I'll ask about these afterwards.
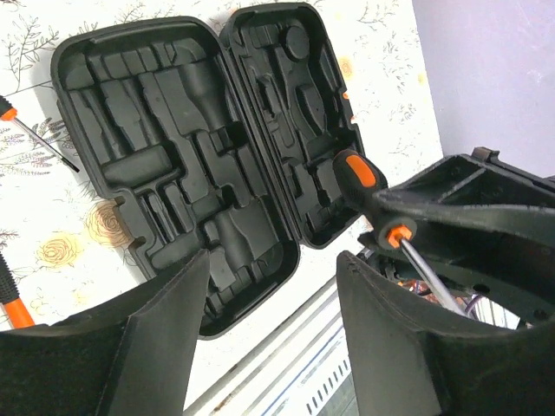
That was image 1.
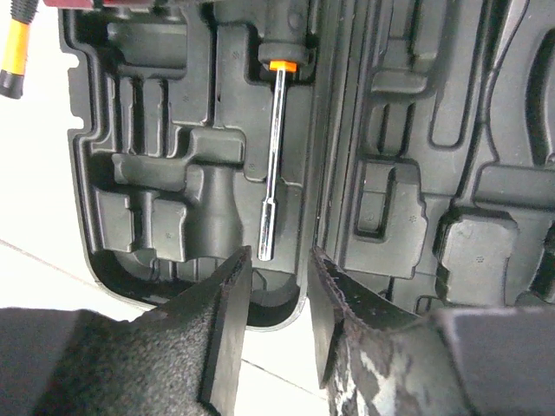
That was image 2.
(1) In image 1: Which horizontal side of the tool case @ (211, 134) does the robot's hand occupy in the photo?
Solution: right
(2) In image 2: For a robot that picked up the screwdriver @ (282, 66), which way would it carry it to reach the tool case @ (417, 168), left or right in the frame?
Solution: right
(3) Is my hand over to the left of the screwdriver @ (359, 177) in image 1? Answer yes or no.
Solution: yes
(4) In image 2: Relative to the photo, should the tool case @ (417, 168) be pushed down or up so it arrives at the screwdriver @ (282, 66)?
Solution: up
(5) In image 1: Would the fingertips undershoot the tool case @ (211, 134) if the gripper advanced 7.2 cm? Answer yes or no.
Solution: yes
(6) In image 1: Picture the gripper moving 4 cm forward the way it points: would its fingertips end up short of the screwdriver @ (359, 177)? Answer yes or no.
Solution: yes
